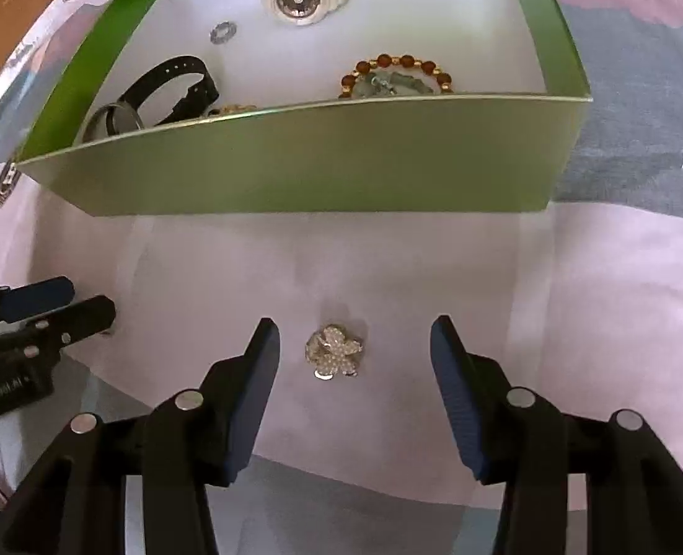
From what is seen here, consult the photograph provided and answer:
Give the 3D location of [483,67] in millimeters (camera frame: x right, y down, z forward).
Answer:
(75, -109, 170)

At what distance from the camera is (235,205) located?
174mm

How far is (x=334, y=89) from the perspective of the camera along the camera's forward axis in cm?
19.0

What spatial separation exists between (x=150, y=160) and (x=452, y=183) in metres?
0.120

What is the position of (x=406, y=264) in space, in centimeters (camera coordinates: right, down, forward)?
(2.6, -0.5, 15.4)

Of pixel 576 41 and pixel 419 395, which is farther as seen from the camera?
pixel 576 41

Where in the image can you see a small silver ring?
(221, 31)

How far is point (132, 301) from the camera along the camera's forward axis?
18.6cm

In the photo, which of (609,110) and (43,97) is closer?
(609,110)

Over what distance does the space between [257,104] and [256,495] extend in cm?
20.3

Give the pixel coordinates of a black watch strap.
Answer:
[170, 88]

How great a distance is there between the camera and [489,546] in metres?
0.114

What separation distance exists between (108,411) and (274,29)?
0.861 ft

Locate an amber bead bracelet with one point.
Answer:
(407, 62)

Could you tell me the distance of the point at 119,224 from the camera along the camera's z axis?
0.674ft

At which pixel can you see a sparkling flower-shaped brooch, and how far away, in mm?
(333,351), 152 mm

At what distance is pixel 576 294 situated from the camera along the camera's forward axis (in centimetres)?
13.2

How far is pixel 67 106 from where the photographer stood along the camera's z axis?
0.179 metres

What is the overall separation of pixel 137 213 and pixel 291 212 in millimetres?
101

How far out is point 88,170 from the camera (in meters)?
0.149

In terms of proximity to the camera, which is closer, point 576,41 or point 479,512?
point 479,512
